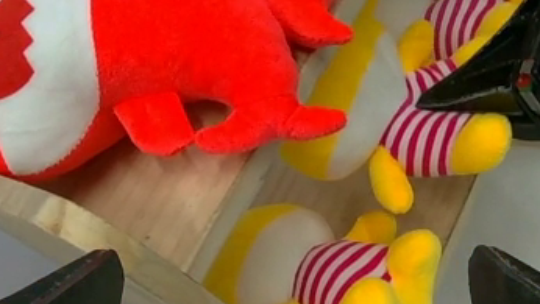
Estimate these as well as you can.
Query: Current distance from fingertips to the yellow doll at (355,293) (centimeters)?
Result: around 22.6 cm
